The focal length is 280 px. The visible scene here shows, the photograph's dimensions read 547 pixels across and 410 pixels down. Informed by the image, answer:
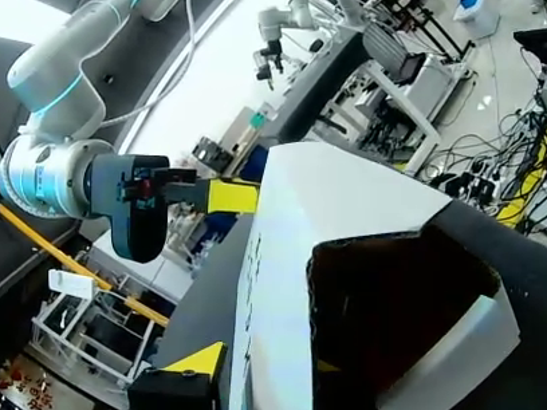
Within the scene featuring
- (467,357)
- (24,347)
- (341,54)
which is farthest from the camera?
(24,347)

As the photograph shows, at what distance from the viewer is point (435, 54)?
156.3cm

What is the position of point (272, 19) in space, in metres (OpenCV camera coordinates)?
(0.015, -0.933, 1.196)

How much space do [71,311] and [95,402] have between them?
1164 millimetres

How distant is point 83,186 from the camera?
25.6 centimetres

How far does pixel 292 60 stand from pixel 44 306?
4901mm

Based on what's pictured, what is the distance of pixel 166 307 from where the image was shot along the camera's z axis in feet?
12.499

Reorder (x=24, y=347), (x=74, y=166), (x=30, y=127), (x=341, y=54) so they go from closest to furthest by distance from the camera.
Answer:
(x=74, y=166) → (x=30, y=127) → (x=341, y=54) → (x=24, y=347)

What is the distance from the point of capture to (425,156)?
1446 mm

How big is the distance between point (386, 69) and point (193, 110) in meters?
3.723

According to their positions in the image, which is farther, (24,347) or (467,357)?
(24,347)

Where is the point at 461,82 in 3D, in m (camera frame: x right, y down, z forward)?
(1.289, -0.883, 1.497)

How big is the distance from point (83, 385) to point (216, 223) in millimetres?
3263

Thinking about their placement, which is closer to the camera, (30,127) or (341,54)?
(30,127)

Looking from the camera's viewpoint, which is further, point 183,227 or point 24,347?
point 183,227

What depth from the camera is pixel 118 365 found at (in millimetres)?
2397

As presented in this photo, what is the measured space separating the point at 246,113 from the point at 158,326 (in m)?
3.596

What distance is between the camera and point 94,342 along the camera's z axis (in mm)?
2334

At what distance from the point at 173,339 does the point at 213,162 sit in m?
4.071

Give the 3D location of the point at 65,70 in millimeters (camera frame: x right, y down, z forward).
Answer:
(-266, -192, 269)

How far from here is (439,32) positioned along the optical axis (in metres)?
1.808

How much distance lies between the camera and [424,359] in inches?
3.90

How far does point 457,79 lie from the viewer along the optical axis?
4.646 ft
